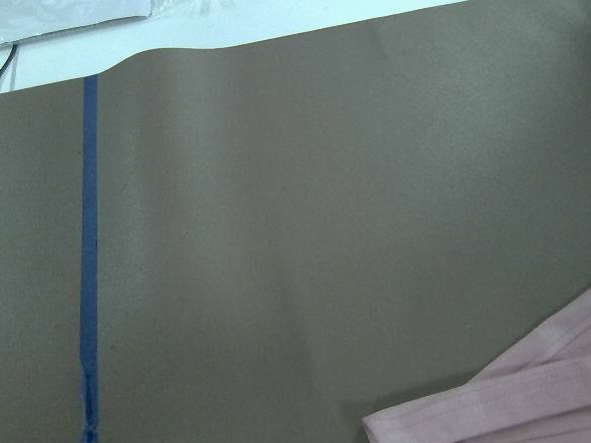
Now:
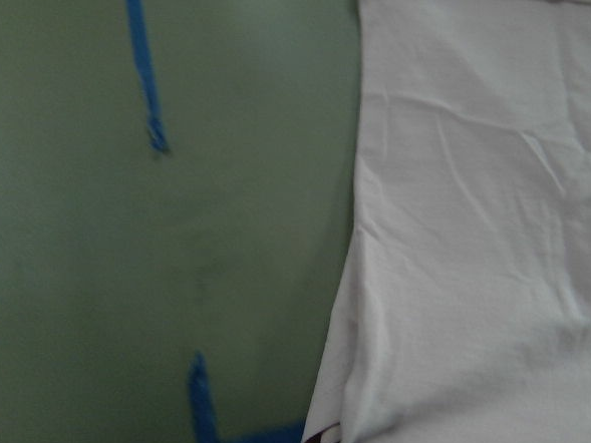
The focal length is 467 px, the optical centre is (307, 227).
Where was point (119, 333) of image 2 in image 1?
out of view
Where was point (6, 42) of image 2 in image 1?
out of view
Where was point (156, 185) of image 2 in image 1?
out of view
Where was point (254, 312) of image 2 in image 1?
out of view
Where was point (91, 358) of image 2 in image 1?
out of view
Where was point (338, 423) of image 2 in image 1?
out of view
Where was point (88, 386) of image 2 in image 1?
out of view
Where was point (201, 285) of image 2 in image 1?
out of view
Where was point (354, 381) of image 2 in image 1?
out of view
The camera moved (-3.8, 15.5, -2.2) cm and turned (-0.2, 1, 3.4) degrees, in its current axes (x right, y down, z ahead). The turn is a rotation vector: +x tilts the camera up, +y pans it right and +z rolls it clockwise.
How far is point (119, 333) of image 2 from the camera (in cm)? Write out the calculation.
In image 1: out of view, so can't triangulate
Depth by eye ≈ 22.8 cm
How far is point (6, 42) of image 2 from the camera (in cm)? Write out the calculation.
In image 1: out of view, so can't triangulate
Depth by eye ≈ 30.3 cm
